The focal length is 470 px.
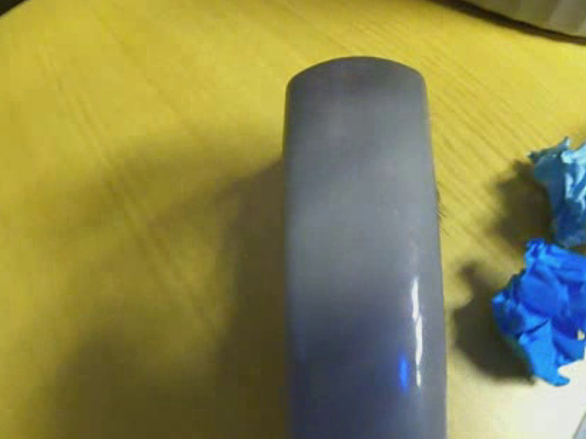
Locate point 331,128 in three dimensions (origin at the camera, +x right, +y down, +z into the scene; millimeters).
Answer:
(8, -23, 101)

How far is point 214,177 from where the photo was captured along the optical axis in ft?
0.554

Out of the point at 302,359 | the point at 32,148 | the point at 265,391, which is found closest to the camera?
the point at 302,359

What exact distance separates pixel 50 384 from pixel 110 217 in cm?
7.4

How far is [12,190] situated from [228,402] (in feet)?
0.482

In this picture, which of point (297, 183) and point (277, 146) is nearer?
point (297, 183)

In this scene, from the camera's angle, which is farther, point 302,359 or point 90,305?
point 90,305

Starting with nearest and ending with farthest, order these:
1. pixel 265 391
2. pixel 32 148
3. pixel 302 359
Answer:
1. pixel 302 359
2. pixel 265 391
3. pixel 32 148

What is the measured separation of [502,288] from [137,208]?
13.3 cm

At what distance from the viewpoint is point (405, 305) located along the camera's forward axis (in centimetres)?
8.6

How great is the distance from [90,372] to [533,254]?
15.4cm

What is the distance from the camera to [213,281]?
0.499 feet

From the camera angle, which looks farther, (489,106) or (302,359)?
(489,106)

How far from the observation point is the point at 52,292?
160mm

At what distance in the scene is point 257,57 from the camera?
193 millimetres

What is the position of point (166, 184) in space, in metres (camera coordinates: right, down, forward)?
(-0.048, -0.017, 0.170)

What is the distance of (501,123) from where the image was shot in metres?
0.168

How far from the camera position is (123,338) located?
0.487 feet

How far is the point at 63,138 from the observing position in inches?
7.44

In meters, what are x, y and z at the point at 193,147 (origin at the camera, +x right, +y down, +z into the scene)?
(-0.039, -0.033, 0.176)

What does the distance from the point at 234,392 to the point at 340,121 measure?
0.098 metres

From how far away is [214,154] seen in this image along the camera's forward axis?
0.173 meters

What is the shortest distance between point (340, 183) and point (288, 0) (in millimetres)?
168
